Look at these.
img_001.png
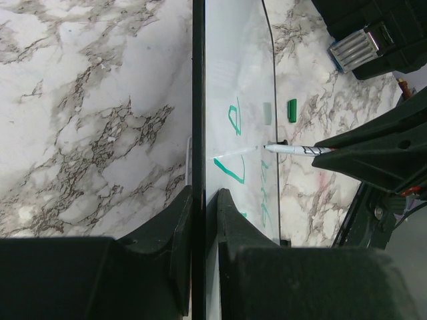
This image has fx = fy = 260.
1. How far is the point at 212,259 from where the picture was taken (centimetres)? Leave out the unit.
12.4
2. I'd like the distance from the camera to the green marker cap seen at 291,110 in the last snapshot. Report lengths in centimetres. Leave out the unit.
45.5
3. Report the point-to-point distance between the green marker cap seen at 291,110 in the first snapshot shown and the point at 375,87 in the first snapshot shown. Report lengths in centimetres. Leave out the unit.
31.7
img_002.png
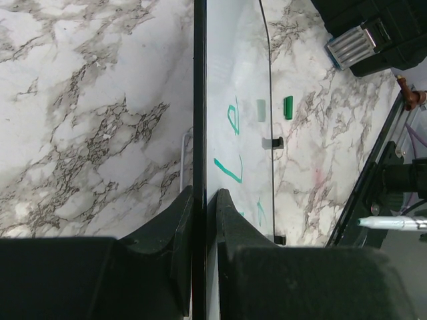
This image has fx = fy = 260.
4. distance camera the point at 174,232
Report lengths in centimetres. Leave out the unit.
8.4
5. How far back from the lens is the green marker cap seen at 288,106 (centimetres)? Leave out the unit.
45.7
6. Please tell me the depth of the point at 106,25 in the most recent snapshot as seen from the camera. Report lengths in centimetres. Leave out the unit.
31.6
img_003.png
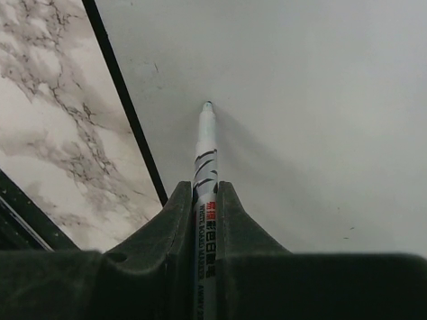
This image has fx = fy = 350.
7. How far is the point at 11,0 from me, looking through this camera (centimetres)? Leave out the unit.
35.4
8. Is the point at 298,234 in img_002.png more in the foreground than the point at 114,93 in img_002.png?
no
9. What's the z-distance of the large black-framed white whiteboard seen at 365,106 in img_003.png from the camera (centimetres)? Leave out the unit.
17.2
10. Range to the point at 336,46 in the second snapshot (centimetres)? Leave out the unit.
52.2
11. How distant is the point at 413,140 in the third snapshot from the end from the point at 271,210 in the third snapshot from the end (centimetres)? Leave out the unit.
16.7
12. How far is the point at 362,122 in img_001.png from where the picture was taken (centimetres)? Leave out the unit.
58.0
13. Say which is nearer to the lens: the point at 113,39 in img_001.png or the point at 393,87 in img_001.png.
point at 113,39 in img_001.png
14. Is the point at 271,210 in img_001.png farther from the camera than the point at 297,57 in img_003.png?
yes
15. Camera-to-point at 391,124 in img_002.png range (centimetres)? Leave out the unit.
64.8
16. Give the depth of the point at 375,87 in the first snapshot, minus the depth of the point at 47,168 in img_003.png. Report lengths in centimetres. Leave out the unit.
28.7
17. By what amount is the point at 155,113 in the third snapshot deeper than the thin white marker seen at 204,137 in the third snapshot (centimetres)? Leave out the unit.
3.6
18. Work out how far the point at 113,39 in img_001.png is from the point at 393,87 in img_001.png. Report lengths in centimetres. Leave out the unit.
69.1
